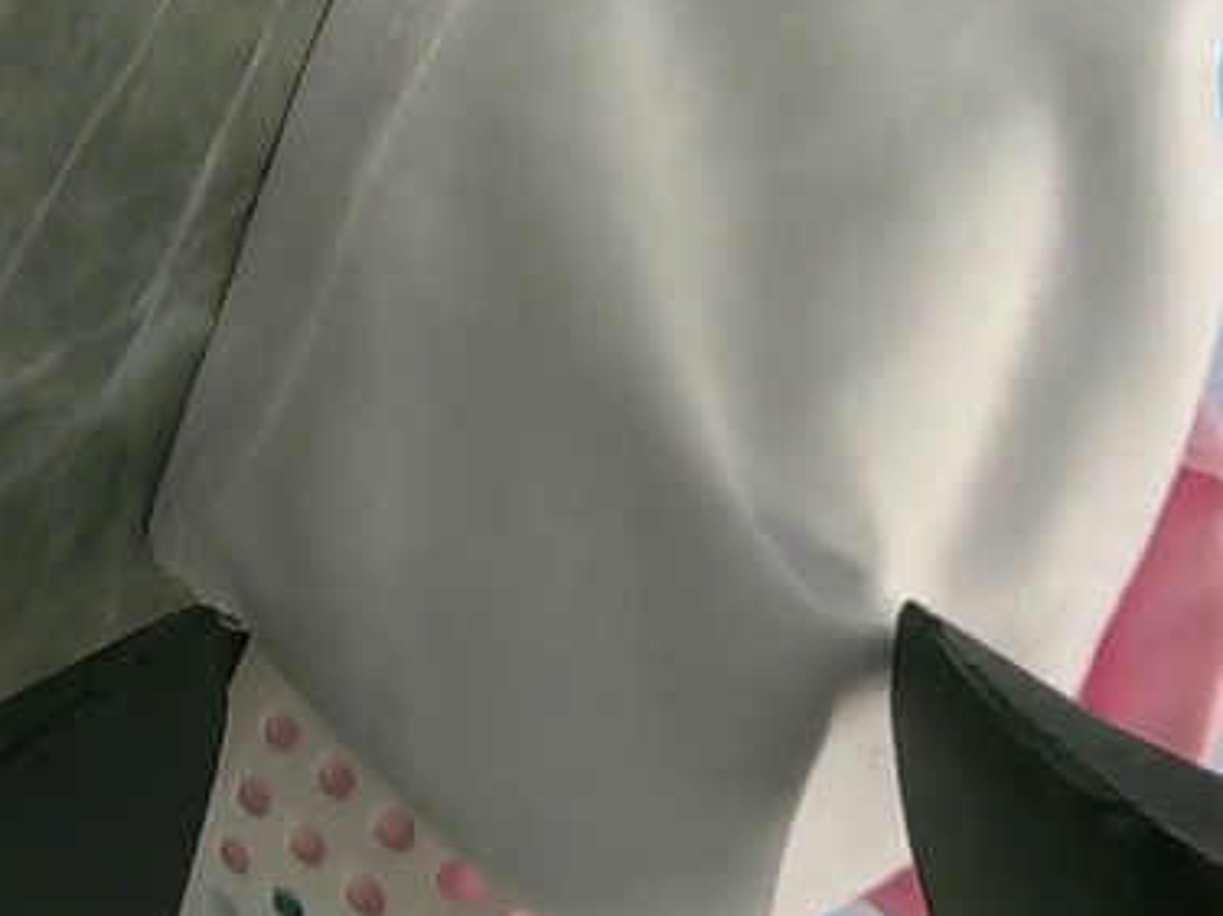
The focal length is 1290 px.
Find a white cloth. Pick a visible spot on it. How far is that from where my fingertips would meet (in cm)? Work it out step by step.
Where the fingertips would meet: pixel (550, 635), depth ≈ 14.9 cm
White cloth: pixel (735, 262), depth ≈ 14.3 cm
Ahead = object depth - fingertip depth = 14.3 - 14.9 = -0.6 cm
Right of the fingertips ≈ 2.1 cm
Down from the fingertips ≈ -4.2 cm
Straight-line distance = √(ahead² + right² + down²) = √((-0.6)² + 2.1² + (-4.2)²) = 4.7 cm
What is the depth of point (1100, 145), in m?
0.14
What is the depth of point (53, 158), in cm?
12.4
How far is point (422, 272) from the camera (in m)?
0.15
